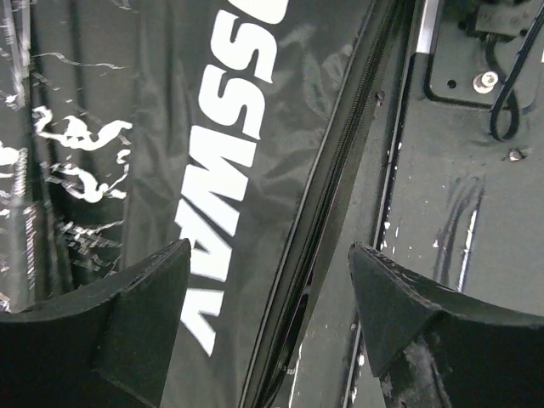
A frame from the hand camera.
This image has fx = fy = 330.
In the pointing direction, the distance still to close between the jaws and the bag located at (257, 91) is 14.1 centimeters.
The left/right gap between the gripper fingers and the bag located at (257, 91) measures 1.0 centimeters left.
